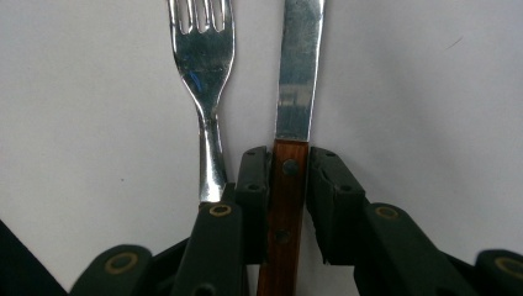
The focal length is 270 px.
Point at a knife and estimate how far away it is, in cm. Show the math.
Location: (291, 159)
Edge pixels: (273, 146), (308, 149)
Size in the image = sqrt((308 - 273)^2 + (149 - 146)^2) = 35 px
Real size ≈ 1.1 cm
Distance = focal length * real size / size in the image = 270 * 1.1 / 35 = 8.5 cm
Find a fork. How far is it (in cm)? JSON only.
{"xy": [202, 42], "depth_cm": 10.1}
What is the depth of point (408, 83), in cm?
10.4
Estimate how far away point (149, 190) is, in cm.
10.7
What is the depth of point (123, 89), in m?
0.103
